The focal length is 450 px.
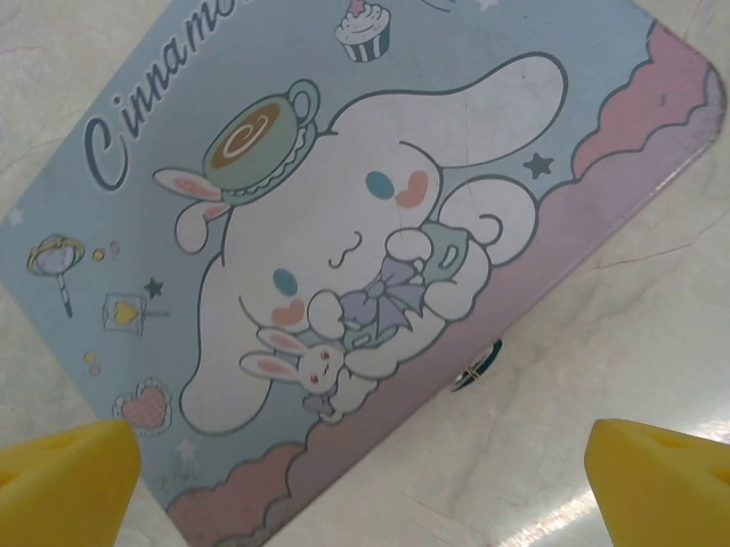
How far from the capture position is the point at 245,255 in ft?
0.39

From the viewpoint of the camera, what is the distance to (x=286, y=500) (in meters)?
0.12

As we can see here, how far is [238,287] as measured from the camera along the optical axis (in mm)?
121

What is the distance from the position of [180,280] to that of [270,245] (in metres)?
0.03

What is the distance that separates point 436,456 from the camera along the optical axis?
0.590ft

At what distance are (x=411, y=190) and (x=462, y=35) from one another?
39mm

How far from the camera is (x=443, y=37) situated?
10.8cm

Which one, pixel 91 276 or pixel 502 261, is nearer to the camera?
pixel 502 261

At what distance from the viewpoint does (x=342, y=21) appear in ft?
0.37

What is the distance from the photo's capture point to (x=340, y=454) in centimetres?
11.3

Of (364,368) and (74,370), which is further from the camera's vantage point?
(74,370)

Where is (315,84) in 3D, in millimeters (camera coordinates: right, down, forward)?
(-11, -49, 116)

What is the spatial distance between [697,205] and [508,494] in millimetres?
127

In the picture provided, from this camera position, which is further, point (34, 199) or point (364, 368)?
point (34, 199)

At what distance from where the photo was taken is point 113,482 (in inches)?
3.34

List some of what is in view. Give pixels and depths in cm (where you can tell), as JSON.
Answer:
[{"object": "cartoon tin", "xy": [342, 171], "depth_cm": 11.4}, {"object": "padlock", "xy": [480, 362]}]

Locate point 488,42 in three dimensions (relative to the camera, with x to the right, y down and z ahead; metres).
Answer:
(0.031, -0.055, 0.105)

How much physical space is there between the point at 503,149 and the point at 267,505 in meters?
0.11
